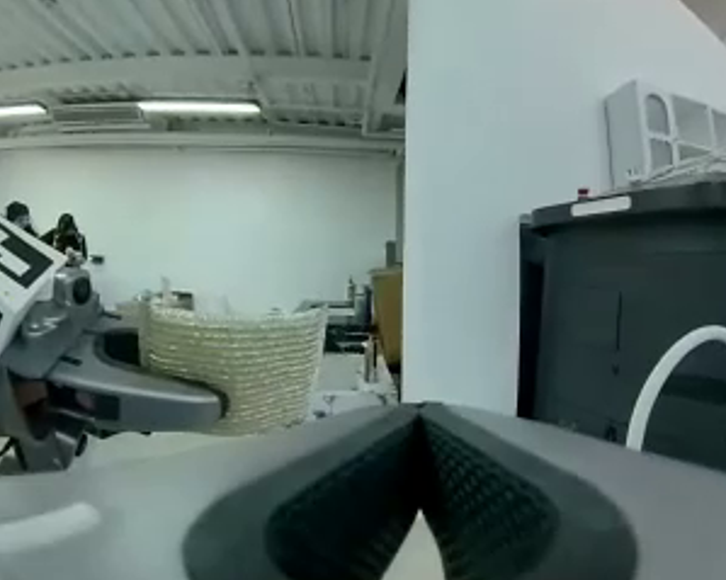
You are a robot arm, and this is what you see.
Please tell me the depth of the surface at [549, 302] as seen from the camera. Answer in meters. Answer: Looks like 0.739 m.
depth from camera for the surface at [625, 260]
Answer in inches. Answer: Roughly 21.3 in.
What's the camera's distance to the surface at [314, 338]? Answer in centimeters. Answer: Approximately 25.5 cm.
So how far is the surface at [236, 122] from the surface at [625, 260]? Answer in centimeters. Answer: It's about 429.3 cm.
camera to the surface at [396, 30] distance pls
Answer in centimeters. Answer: The camera is 186.0 cm from the surface at [396, 30].
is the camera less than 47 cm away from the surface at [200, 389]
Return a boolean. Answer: true
